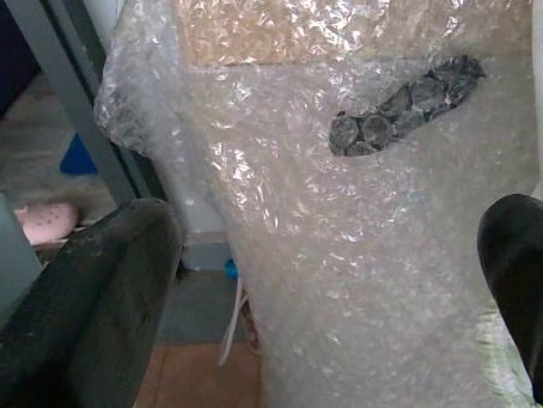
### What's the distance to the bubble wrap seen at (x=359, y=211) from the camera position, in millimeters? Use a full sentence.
The estimated depth of the bubble wrap seen at (x=359, y=211) from the camera is 180 millimeters.

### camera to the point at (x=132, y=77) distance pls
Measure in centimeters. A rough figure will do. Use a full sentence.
The camera sees the point at (x=132, y=77) at a depth of 19 centimeters.

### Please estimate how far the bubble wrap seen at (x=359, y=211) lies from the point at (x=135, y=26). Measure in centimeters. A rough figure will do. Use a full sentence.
A string stretched from the bubble wrap seen at (x=359, y=211) to the point at (x=135, y=26) would measure 10 centimeters.

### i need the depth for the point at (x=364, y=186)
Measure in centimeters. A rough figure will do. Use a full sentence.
The camera sees the point at (x=364, y=186) at a depth of 17 centimeters.

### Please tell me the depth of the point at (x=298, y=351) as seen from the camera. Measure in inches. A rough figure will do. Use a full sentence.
The depth of the point at (x=298, y=351) is 10 inches.

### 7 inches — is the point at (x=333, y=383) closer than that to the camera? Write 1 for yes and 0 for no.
0

